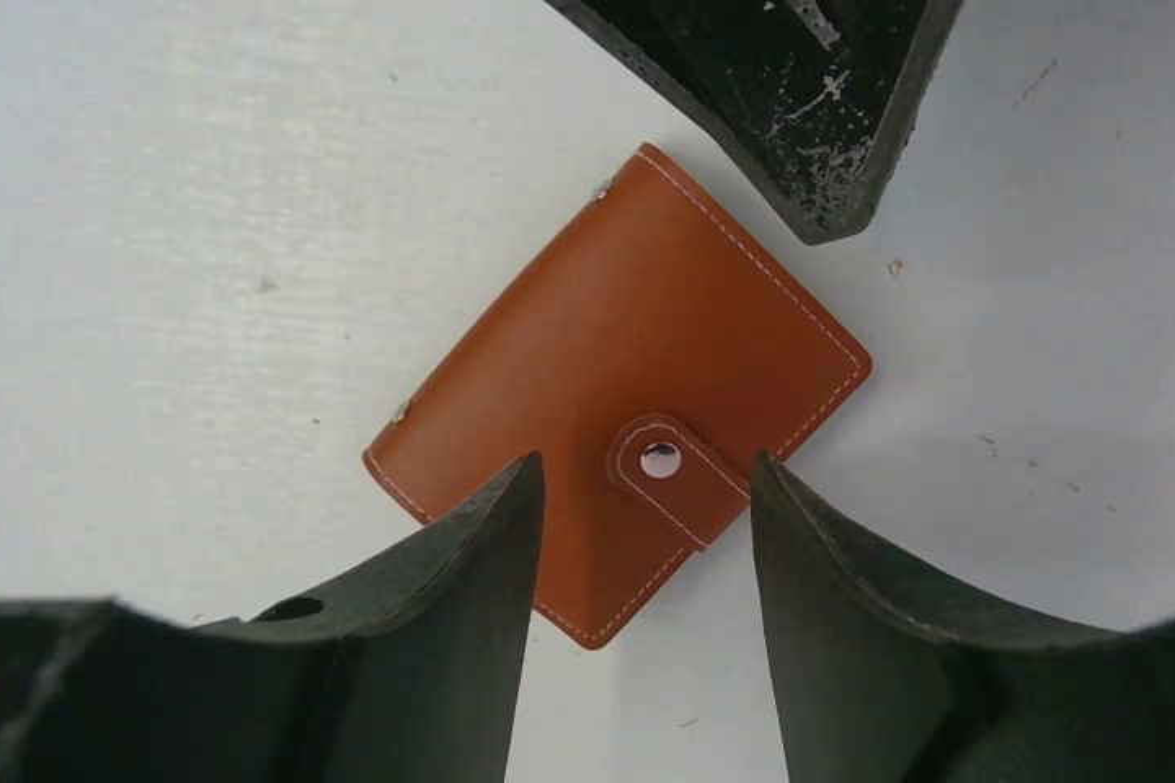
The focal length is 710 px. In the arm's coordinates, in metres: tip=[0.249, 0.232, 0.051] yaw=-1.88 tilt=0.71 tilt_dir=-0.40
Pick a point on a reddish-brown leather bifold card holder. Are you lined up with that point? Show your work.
Reddish-brown leather bifold card holder: at (653, 359)
Where the gripper would land if lowered straight down: (639, 451)
Error right in the image ≈ 0.003 m
Error up in the image ≈ 0.021 m
Image right, in the arm's axes = (cos(yaw), sin(yaw)) = (cos(-1.88), sin(-1.88)) = (-0.304, -0.953)
Image up, in the arm's axes = (-sin(yaw), cos(yaw)) = (0.953, -0.304)
Move = error right × image right + error up × image up = 0.003 × (-0.304, -0.953) + 0.021 × (0.953, -0.304) = (0.019, -0.009) m
New position = tip + move = (0.249, 0.232) + (0.019, -0.009) = (0.268, 0.223) m
Length of the move = √(0.019² + (-0.009)²) = 0.021 m
Lined up (within 0.02 m)? 0.021 ≥ 0.02, so no
